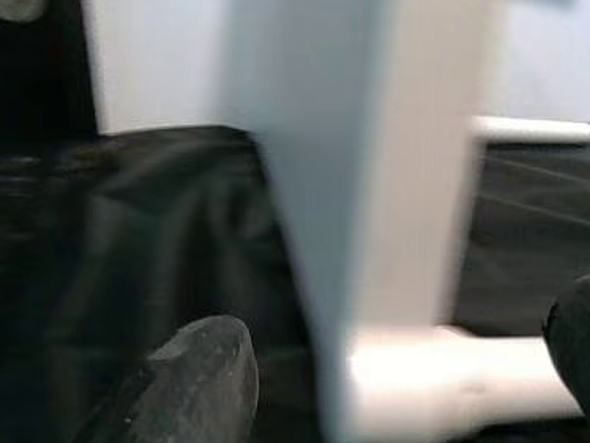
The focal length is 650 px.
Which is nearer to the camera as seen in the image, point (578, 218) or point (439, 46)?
point (439, 46)

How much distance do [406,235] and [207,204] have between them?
0.993ft

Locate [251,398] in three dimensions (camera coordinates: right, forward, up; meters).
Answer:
(-0.007, 0.101, -0.028)

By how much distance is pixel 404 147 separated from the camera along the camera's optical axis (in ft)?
0.705

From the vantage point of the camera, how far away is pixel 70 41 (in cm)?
72.6

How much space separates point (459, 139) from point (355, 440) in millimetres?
121

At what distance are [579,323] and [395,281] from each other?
146mm

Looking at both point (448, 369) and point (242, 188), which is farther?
point (242, 188)

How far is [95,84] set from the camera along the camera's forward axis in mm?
744

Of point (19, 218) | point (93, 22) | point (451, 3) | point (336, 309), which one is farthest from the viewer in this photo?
point (93, 22)

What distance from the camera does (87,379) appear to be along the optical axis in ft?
0.982

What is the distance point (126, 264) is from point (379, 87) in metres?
0.255

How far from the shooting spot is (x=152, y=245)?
1.446ft

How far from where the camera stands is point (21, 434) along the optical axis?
0.877 ft

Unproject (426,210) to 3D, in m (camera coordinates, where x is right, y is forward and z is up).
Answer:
(0.047, 0.224, 0.004)

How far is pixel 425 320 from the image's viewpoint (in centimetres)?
24.4

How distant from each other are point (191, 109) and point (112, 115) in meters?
0.089

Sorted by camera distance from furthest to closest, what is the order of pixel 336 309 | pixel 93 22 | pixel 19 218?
pixel 93 22 > pixel 19 218 > pixel 336 309

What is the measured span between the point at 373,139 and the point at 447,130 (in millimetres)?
25

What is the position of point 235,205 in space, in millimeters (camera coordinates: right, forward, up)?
(-45, 509, 12)

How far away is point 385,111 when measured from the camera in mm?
209

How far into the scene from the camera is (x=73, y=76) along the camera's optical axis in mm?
740

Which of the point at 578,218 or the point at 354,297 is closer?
the point at 354,297
